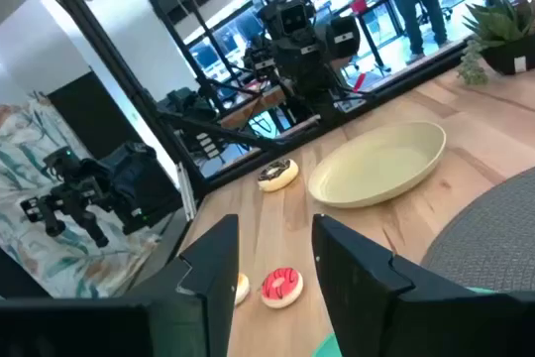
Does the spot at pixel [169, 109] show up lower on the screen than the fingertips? no
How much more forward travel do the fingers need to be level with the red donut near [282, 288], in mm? 187 millimetres
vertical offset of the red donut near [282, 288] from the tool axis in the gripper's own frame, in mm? 176 millimetres down
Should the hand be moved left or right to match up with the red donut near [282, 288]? right
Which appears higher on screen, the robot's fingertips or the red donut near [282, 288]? the robot's fingertips
